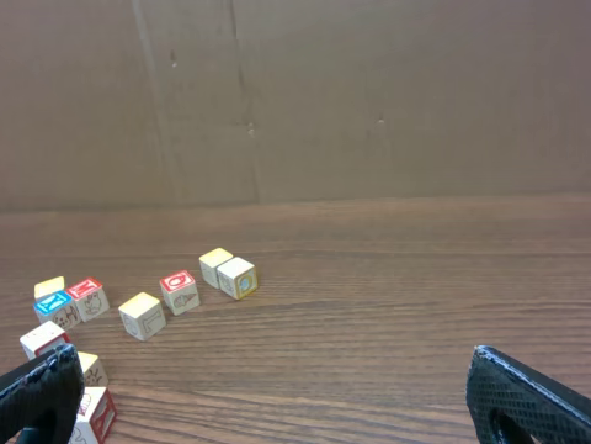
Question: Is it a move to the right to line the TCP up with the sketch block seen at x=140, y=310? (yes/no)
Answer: No

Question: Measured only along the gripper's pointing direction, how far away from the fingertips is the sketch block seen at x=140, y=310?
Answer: 23.9 centimetres

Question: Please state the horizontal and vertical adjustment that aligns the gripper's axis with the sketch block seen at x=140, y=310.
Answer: Left 12.8 centimetres; down 16.6 centimetres

